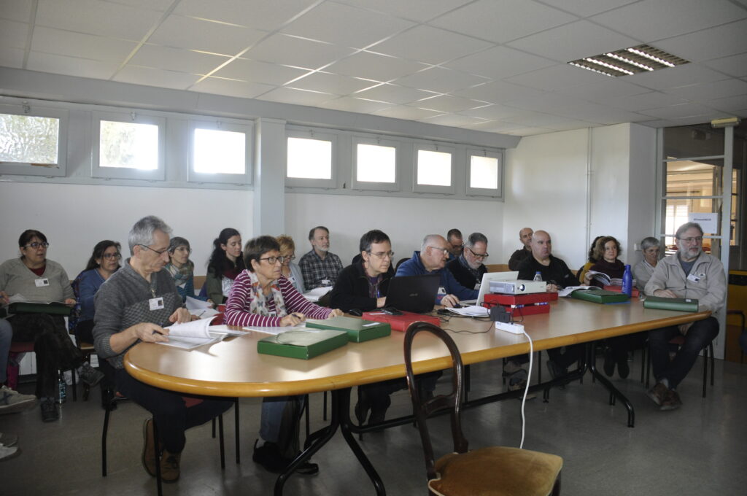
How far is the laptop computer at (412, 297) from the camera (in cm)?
309.0
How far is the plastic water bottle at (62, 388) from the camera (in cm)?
406.2
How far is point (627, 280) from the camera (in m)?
4.148
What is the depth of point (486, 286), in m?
3.373
